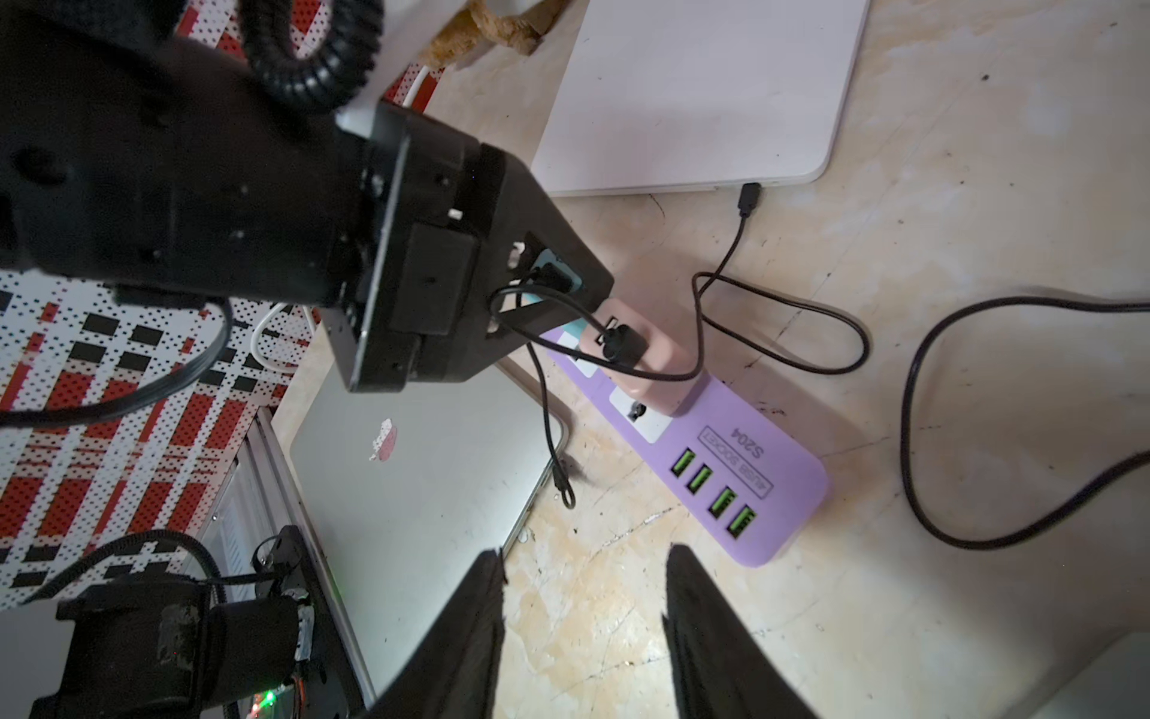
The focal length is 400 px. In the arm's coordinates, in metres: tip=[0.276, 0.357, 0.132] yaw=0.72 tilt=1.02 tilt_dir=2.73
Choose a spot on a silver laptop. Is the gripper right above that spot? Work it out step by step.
Silver laptop: at (424, 486)
Where the gripper would land: (723, 567)
Offset right in the picture ≈ -0.209 m
Offset up in the picture ≈ 0.044 m
Picture right, in the arm's axes = (cos(yaw), sin(yaw)) = (cos(0.72), sin(0.72)) = (0.752, 0.659)
Picture up, in the arm's axes = (-sin(yaw), cos(yaw)) = (-0.659, 0.752)
Move = offset right × picture right + offset up × picture up = -0.209 × (0.752, 0.659) + 0.044 × (-0.659, 0.752) = (-0.186, -0.105) m
New position = tip + move = (0.276, 0.357) + (-0.186, -0.105) = (0.090, 0.252) m
Distance to move = √((-0.186)² + (-0.105)²) = 0.214 m
Lined up (within 0.02 m)? 0.214 ≥ 0.02, so no
